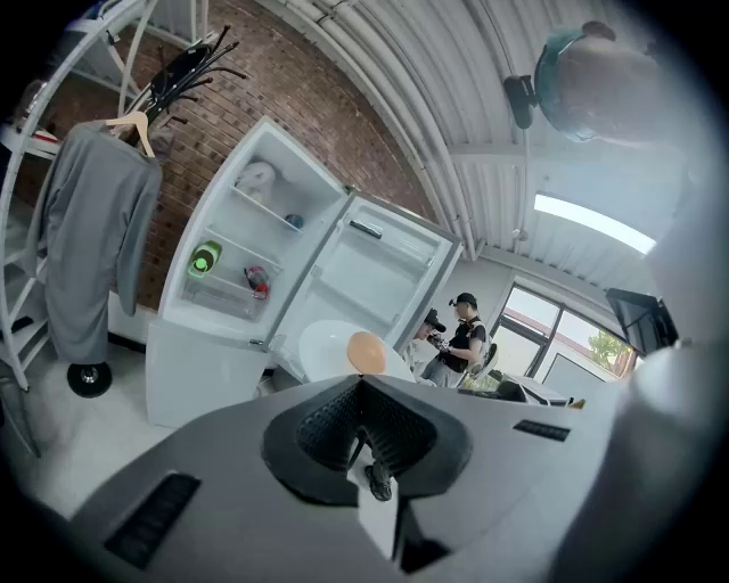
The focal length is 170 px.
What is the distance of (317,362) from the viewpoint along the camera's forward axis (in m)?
0.169

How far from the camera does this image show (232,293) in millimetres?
690

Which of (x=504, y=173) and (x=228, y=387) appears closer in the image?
(x=228, y=387)

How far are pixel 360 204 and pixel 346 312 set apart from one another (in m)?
0.434

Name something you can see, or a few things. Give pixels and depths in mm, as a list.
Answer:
- plate [325, 345]: 193 mm

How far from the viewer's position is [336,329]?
220 mm

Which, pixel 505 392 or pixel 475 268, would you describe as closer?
pixel 505 392

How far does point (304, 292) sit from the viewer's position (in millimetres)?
665

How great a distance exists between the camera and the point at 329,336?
206 mm

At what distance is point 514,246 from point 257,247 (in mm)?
3228

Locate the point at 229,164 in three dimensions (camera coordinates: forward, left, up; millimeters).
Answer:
(399, 437, 418)

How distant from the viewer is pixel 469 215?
6.471ft

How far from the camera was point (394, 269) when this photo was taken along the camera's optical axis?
1.986 feet

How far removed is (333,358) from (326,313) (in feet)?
1.556

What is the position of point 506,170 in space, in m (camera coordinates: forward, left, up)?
(1.184, -1.409, 1.202)

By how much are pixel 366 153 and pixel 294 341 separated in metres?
1.510

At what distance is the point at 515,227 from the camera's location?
1.785m
